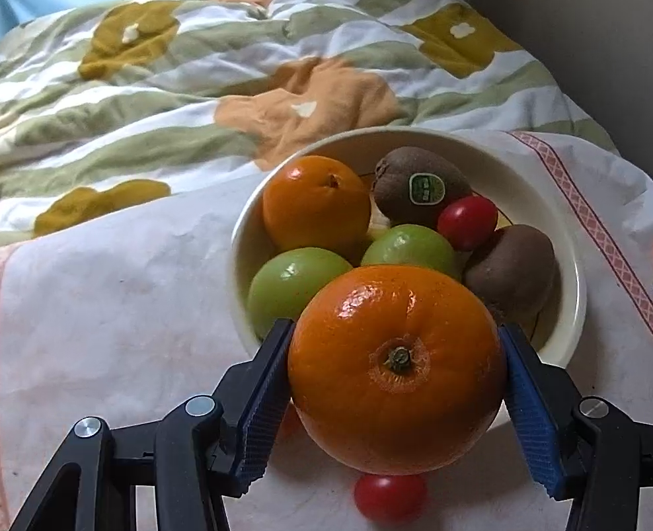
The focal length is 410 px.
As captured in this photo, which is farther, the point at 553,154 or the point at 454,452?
the point at 553,154

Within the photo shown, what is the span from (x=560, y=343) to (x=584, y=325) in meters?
0.052

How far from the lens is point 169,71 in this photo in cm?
63.8

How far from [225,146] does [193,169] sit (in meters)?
0.056

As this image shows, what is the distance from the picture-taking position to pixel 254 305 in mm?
187

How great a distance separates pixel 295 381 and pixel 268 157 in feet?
1.624

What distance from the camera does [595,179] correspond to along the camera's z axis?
0.266 meters

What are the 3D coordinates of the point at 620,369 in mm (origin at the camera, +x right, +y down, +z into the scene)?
(177, 71, 198)

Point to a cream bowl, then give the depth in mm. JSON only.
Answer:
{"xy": [572, 297], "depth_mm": 194}

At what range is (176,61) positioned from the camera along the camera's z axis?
2.089 feet

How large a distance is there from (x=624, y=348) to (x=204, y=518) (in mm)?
255

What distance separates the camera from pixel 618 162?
263 millimetres

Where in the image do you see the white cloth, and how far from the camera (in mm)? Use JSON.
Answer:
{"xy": [103, 322], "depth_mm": 234}

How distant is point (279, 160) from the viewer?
0.546 m

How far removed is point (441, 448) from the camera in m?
0.082

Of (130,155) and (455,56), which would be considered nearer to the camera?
(130,155)

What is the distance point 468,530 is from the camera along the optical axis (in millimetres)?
165

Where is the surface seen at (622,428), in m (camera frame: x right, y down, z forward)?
(0.056, 0.034, 0.060)

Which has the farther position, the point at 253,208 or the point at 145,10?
the point at 145,10
